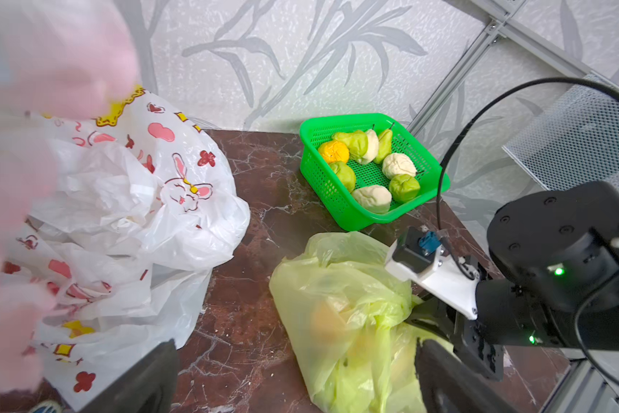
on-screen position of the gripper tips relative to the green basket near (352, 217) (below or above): below
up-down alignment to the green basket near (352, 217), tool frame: 13 cm down
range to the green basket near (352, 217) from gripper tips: 39 cm
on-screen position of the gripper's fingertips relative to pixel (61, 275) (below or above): below
